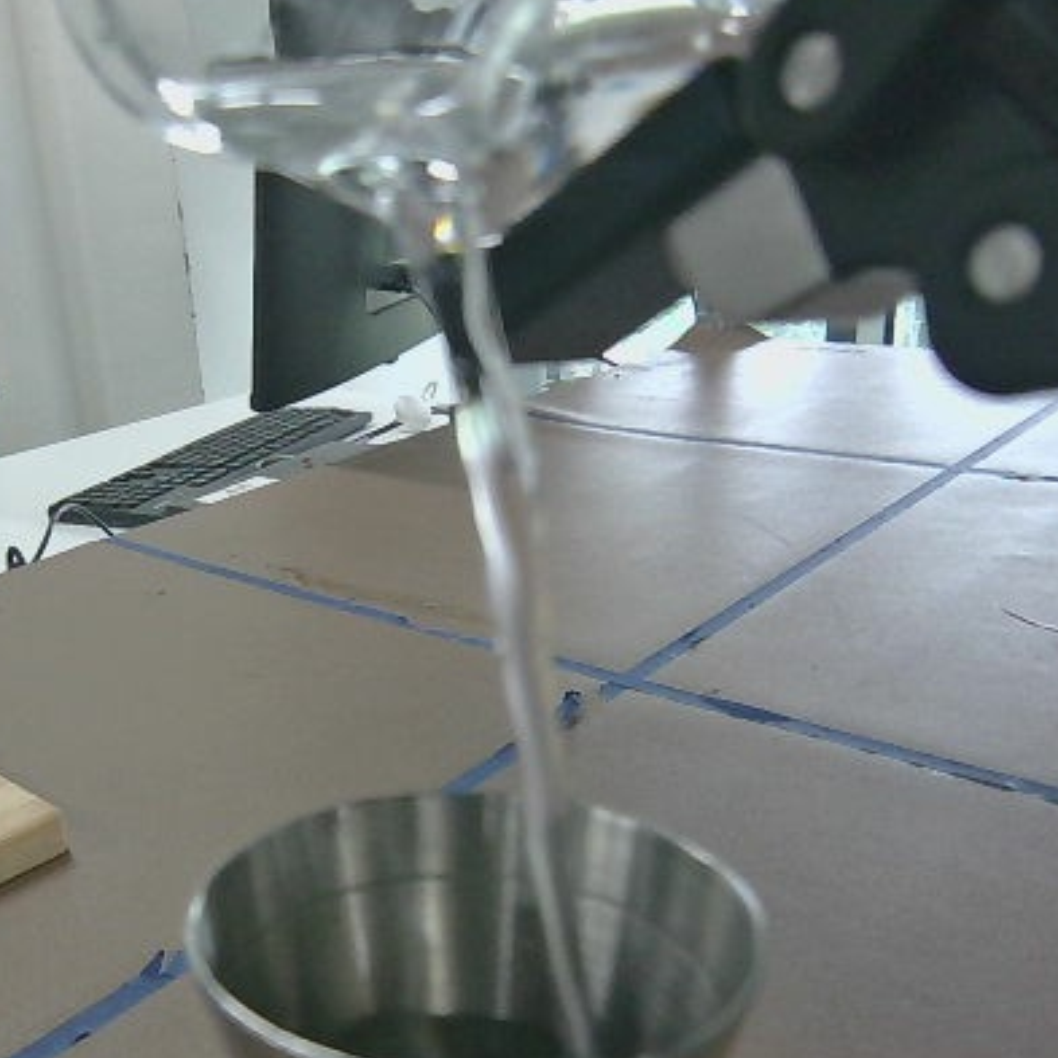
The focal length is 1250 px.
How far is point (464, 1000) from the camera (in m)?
0.130
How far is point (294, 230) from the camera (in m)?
0.970
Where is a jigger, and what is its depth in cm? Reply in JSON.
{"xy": [364, 946], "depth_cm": 12.8}
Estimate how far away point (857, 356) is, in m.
1.198
